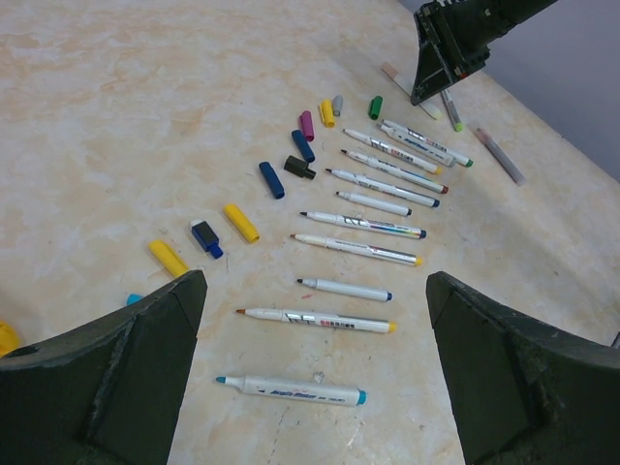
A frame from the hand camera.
the camera and the teal-tipped pen at [292, 388] more than 500mm apart?
a: Yes
b: No
Answer: b
In the actual world, point [220, 25] is how far from the teal-tipped pen at [292, 388]?
a: 486mm
b: 1880mm
c: 3696mm
d: 956mm
Answer: a
I wonder if point [600, 252] is further away from the camera than point [226, 344].
a: Yes
b: No
Answer: a
Farther one, point [220, 25] or point [211, 166]?
a: point [211, 166]
b: point [220, 25]
Answer: b
how far is it point [226, 344] to point [483, 353]
a: 225mm
b: 364mm
Answer: a
Determine whether point [211, 16] or point [483, 353] is closer to the camera.
a: point [483, 353]
b: point [211, 16]
Answer: a
